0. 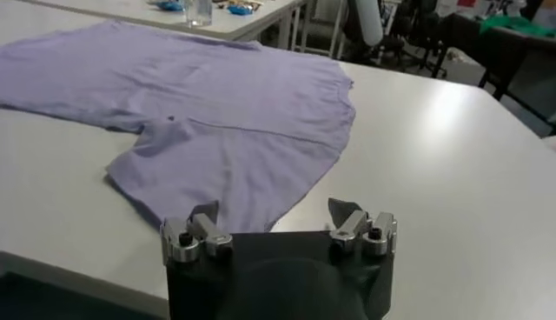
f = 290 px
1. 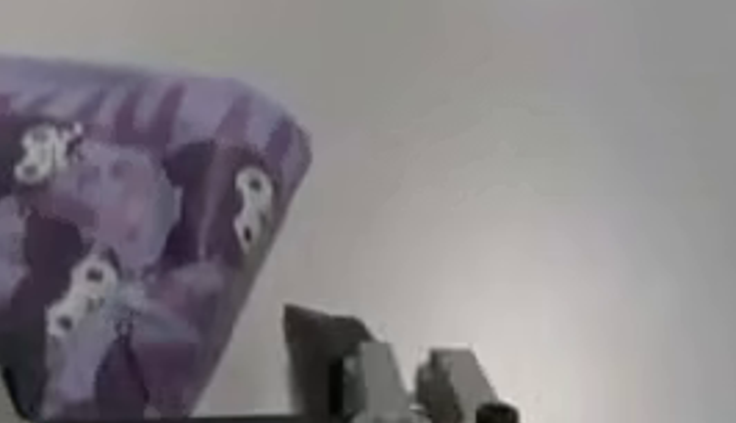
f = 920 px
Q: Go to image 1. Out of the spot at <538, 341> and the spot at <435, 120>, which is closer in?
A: spot at <538, 341>
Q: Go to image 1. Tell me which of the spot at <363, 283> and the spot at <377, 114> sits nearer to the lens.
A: spot at <363, 283>
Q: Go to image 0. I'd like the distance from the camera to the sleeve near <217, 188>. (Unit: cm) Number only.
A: 24.8
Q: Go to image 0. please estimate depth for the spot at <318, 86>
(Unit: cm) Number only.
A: 47.8
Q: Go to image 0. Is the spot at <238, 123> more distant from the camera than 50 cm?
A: No.
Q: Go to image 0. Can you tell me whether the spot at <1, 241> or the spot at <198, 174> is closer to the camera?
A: spot at <1, 241>
